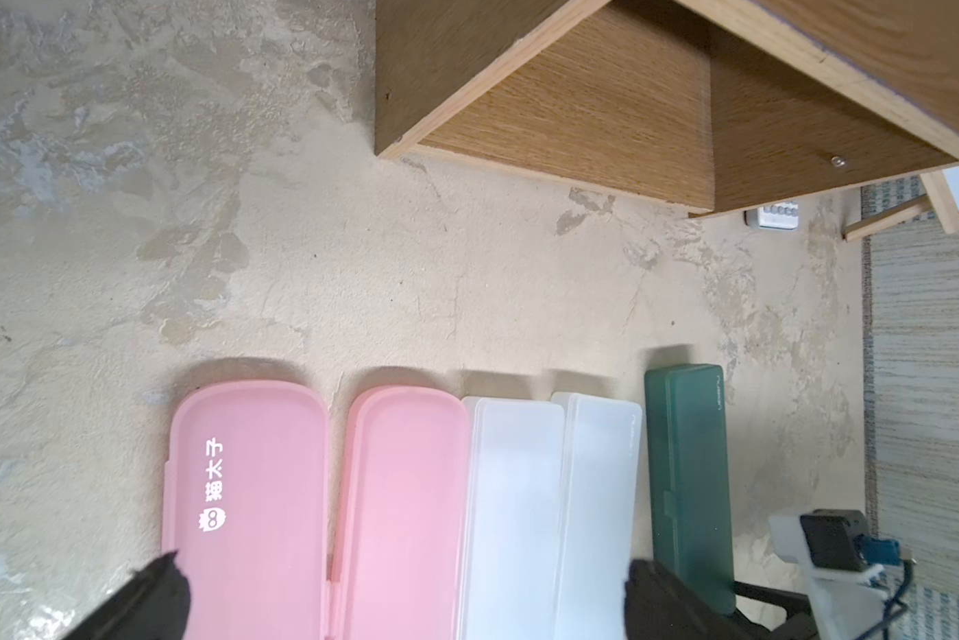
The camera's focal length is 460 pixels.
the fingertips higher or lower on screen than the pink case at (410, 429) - lower
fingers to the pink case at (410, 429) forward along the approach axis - 14.8 cm
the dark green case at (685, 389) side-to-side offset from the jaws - 21.8 cm to the right
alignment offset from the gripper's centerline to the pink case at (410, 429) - 0.2 cm to the left, 8.2 cm down
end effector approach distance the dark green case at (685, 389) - 24.5 cm
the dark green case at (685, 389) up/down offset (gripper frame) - 12.4 cm down
